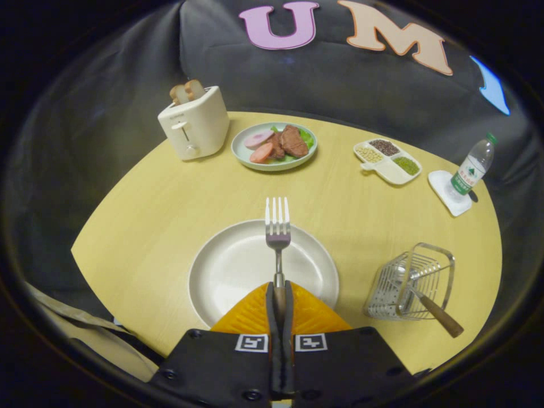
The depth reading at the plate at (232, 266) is 26.6 centimeters.
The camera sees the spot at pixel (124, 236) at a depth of 33.5 centimeters.
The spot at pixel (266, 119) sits 60.4 centimeters from the camera.
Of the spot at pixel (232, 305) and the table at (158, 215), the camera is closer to the spot at pixel (232, 305).
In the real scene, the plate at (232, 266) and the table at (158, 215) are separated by 22.8 centimeters, point to point.
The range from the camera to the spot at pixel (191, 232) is 32.6 centimeters.
